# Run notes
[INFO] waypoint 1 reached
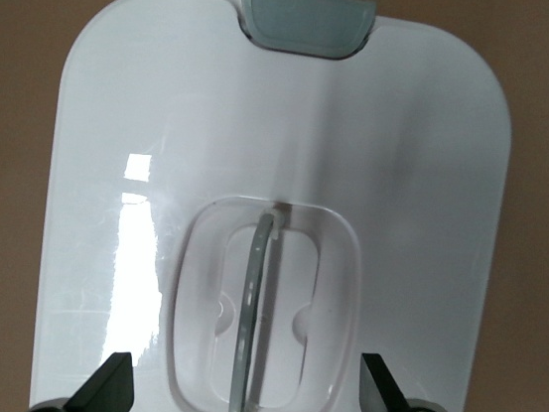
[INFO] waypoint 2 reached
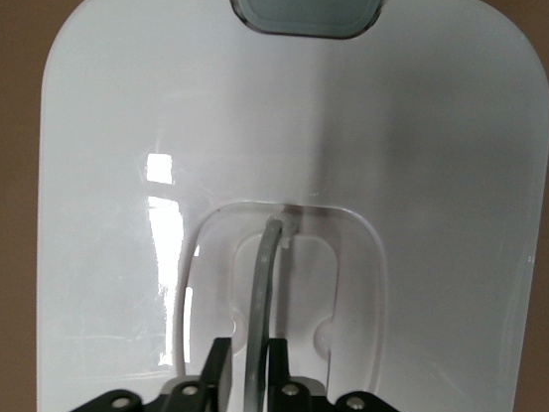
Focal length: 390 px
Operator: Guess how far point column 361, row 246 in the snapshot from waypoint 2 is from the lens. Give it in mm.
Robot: Maybe 182 millimeters.
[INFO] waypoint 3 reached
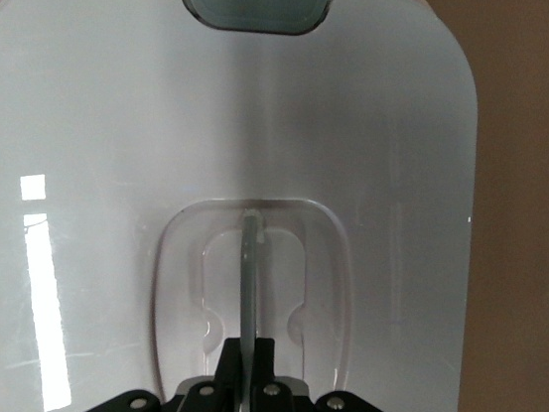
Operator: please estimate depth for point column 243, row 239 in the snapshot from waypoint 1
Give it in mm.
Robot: Approximately 201 millimeters.
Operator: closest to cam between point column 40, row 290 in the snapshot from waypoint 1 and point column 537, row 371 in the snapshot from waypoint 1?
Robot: Looks like point column 40, row 290 in the snapshot from waypoint 1.
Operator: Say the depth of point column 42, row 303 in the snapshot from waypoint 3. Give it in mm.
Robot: The depth is 178 millimeters.
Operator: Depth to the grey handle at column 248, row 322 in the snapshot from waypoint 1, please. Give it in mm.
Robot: It's about 189 millimeters away.
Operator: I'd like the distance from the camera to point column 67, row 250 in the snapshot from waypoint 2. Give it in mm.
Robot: I'd say 182 millimeters.
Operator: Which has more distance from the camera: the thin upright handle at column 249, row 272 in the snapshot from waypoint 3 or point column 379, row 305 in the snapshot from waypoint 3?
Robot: Farther: point column 379, row 305 in the snapshot from waypoint 3
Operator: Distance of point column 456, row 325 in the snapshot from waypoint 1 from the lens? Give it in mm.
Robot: Point column 456, row 325 in the snapshot from waypoint 1 sits about 209 millimeters away.
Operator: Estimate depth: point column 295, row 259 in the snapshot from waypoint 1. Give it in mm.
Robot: Looks like 202 millimeters.
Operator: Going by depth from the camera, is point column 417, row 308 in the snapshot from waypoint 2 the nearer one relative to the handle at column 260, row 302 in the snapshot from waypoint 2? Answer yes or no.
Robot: no
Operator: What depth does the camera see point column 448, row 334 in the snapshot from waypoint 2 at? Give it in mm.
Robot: 186 millimeters, roughly.
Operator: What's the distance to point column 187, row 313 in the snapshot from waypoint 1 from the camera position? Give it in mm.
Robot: Estimated at 202 millimeters.
